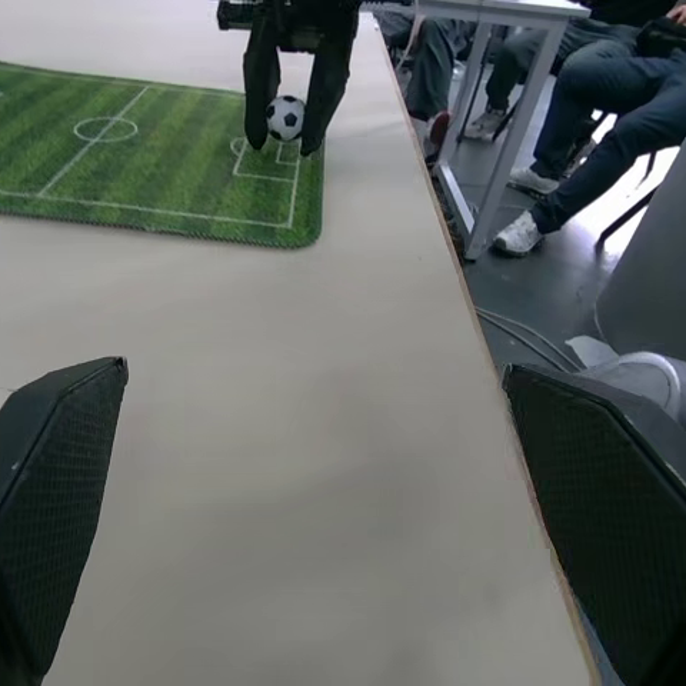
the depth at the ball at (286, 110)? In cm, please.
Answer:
28.1
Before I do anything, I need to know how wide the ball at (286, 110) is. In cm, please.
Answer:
1.9
